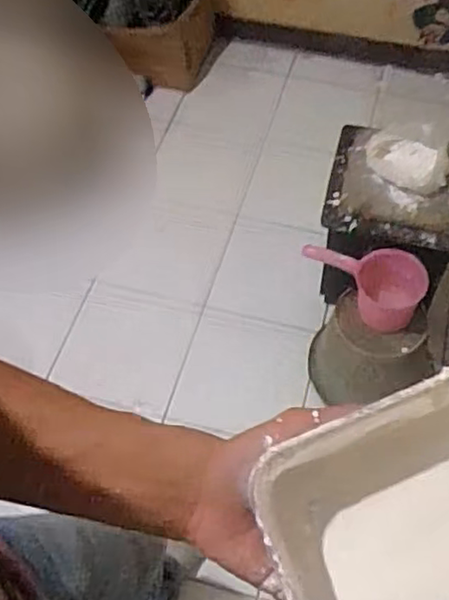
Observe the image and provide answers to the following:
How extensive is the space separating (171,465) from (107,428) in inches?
1.87

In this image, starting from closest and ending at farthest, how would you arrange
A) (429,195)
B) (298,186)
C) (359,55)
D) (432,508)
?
(432,508) < (429,195) < (298,186) < (359,55)

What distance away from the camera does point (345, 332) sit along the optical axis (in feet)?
4.518

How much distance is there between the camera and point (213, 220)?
5.721 ft

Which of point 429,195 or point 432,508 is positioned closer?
point 432,508

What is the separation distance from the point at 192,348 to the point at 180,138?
2.031 ft

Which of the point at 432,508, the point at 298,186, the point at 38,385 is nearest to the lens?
the point at 432,508

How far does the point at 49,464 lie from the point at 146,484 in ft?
0.198

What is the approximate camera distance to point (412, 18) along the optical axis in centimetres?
180.9

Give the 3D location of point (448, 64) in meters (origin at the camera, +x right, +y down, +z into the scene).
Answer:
(0.700, -0.735, 1.915)

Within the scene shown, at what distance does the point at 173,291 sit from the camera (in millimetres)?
1642

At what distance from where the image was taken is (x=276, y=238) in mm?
1727

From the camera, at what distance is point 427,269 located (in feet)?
4.162

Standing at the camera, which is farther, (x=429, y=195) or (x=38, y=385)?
(x=429, y=195)

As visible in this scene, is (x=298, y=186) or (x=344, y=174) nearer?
(x=344, y=174)

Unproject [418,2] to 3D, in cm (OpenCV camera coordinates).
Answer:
(55.5, -85.4, 175.2)

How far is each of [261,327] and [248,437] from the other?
4.004 ft

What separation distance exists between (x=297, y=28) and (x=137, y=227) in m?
0.830

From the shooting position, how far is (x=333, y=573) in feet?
1.188

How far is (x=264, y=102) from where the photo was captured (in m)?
1.924

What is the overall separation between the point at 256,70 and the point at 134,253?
2.659ft

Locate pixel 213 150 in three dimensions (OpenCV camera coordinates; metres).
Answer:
(-0.031, -0.428, 1.817)

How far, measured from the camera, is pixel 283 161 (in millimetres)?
1818
